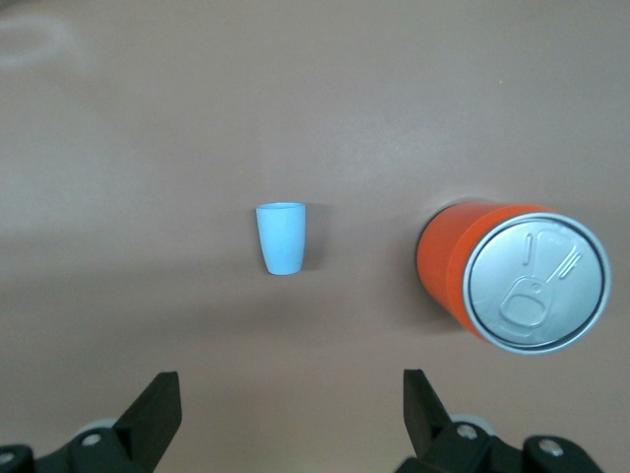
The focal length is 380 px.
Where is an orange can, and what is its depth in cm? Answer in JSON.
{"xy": [519, 271], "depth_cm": 42.5}
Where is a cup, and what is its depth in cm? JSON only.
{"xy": [281, 219], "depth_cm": 57.0}
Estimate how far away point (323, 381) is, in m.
0.658
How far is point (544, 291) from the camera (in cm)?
42.6
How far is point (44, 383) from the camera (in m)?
0.676
